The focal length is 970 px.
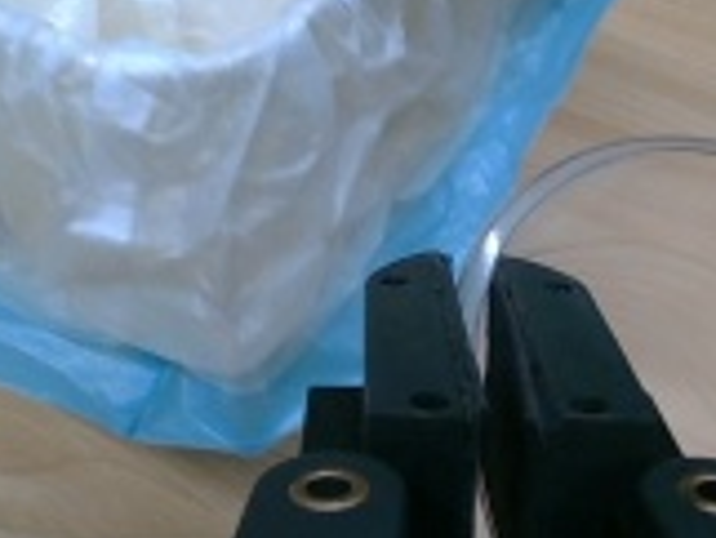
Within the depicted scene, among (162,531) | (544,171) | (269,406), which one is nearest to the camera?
(269,406)

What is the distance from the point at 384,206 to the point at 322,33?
0.056 meters

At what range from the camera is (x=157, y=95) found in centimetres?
15.1

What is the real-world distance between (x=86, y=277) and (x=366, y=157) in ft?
0.185

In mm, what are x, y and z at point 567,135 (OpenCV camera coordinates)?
(77, -49, 353)

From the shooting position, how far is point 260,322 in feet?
0.569

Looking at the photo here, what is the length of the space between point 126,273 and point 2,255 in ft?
0.108

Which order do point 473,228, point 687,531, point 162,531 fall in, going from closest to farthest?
point 687,531 → point 473,228 → point 162,531

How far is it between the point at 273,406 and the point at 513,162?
9.7 centimetres

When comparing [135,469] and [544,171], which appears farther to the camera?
[544,171]

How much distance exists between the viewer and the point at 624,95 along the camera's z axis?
1.206 ft

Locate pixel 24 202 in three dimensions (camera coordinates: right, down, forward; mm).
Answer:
(-57, -11, 166)

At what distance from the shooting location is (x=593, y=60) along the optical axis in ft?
1.247

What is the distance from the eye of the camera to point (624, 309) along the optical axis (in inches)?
12.04

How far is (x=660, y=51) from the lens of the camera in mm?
385

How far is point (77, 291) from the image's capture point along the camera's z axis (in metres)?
0.175

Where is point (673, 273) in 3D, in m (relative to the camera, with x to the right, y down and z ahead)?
(0.104, 0.002, 0.316)

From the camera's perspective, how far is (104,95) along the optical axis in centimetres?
15.1

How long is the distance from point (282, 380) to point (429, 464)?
0.373 feet

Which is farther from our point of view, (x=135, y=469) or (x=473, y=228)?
(x=135, y=469)

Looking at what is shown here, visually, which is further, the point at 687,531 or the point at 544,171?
the point at 544,171

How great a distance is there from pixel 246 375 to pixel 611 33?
0.272 m

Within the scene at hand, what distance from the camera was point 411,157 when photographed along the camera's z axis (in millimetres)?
222
